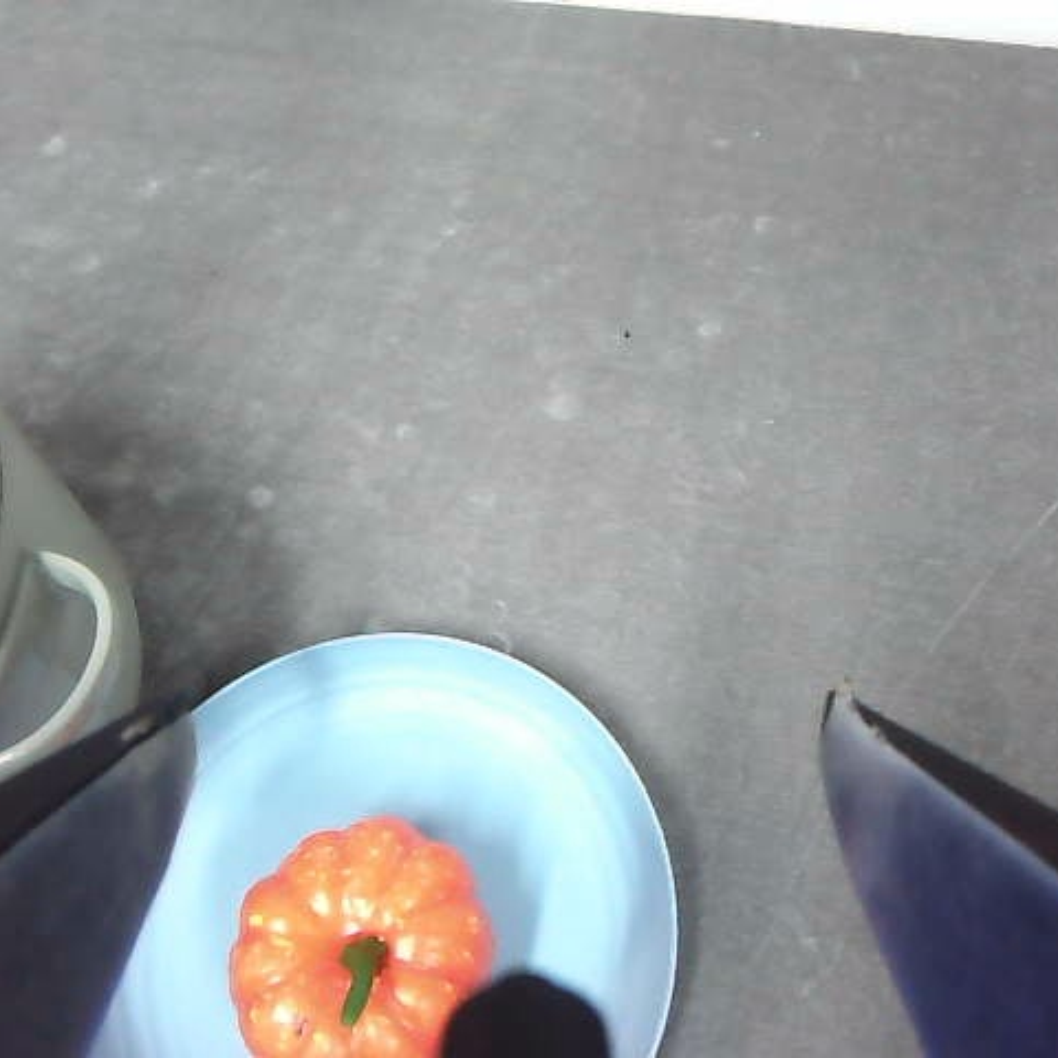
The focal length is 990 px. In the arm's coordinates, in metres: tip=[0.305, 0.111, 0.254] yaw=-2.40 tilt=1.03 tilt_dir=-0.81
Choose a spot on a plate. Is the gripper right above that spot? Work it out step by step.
Plate: at (450, 728)
Going straight down, the gripper lands at: (517, 1042)
Offset right in the picture: about -0.025 m
Offset up in the picture: about 0.107 m
Picture right, in the arm's axes = (cos(yaw), sin(yaw)) = (cos(-2.40), sin(-2.40)) = (-0.737, -0.675)
Picture up, in the arm's axes = (-sin(yaw), cos(yaw)) = (0.675, -0.737)
Move = offset right * picture right + offset up * picture up = -0.025 * (-0.737, -0.675) + 0.107 * (0.675, -0.737) = (0.091, -0.062) m
Target = tip + move = (0.305, 0.111) + (0.091, -0.062) = (0.396, 0.049) m
Distance to move = sqrt(0.091^2 + (-0.062)^2) = 0.110 m
Lined up (within 0.02 m)? 0.110 >= 0.02, so no
